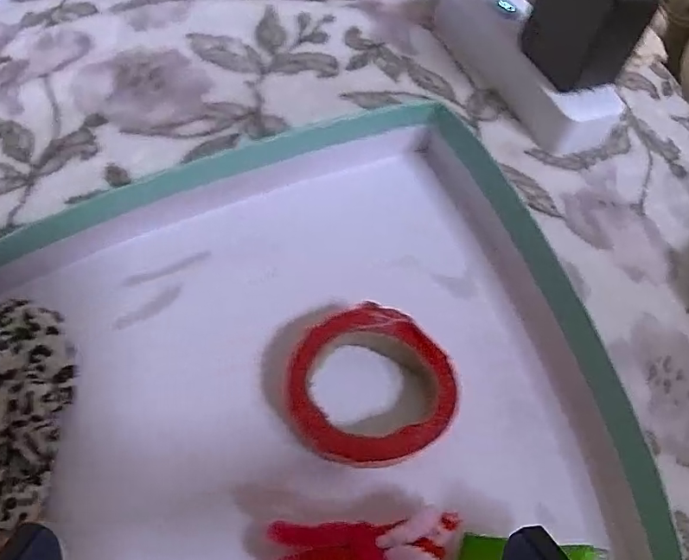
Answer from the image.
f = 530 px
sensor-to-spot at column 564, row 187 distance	24 cm
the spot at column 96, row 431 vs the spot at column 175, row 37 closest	the spot at column 96, row 431
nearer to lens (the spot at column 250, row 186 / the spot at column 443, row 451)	the spot at column 443, row 451
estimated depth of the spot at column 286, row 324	19 cm
